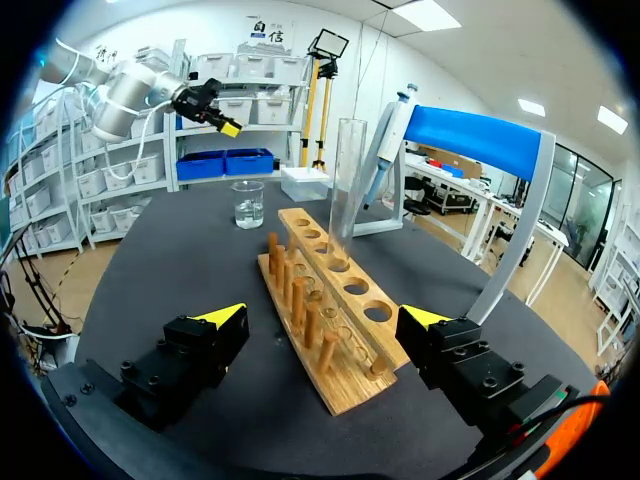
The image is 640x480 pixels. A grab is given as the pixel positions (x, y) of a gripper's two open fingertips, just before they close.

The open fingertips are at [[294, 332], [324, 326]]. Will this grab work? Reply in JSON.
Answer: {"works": true}

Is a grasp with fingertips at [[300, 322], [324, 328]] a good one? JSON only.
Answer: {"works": true}

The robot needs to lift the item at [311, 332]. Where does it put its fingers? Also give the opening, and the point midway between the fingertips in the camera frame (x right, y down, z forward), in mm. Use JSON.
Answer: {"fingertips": [[298, 324], [324, 333]], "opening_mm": 25, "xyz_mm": [-12, 86, 176]}

